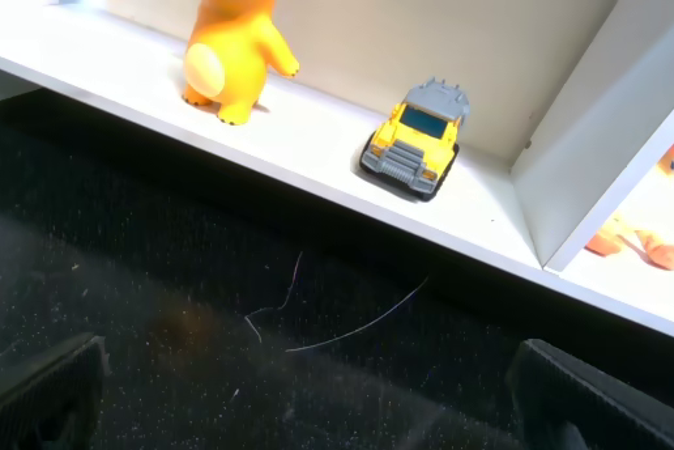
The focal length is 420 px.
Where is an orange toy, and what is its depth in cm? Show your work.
Position in the image: (235, 45)
Opposite edges: (184, 62), (298, 62)
Span in the image = 298 - 184 = 114 px
True span ≈ 8.6 cm
Depth = focal length × true span / span in the image = 420 × 8.6 / 114 = 31.7 cm
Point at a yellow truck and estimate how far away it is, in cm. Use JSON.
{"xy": [410, 152], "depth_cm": 29.1}
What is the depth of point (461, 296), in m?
0.393
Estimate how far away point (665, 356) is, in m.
0.397
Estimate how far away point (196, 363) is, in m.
0.267
